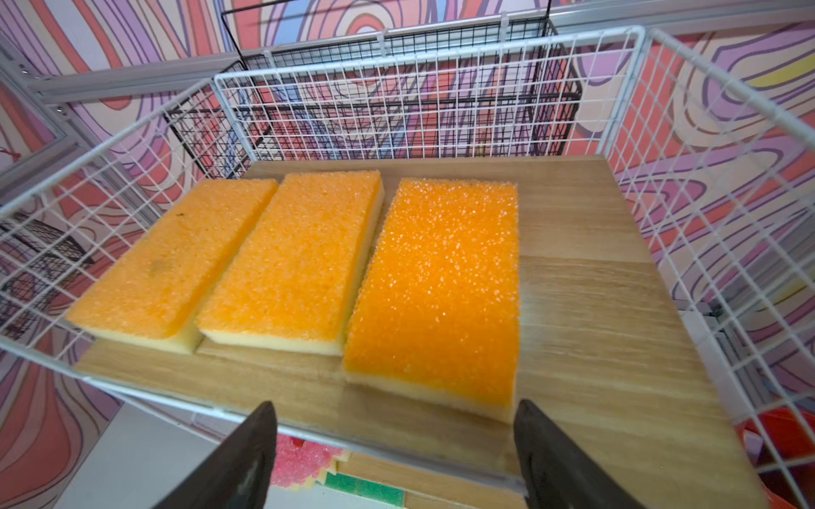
The orange sponge seen at (434, 329) is how far from the camera, in millimeters? Tell me briefly. It's 111 millimetres away.
Judging by the image, how wide do you think the orange sponge seen at (434, 329) is, in millimeters? Tell me briefly. That'd be about 67 millimetres.
The orange sponge seen at (434, 329) — real length, in millimeters? Tell me briefly. Looks like 111 millimetres.
How far is the bottom board seen at (609, 370) from where the picture was taken, in millimeters? Tell me briefly. It's 112 millimetres away.
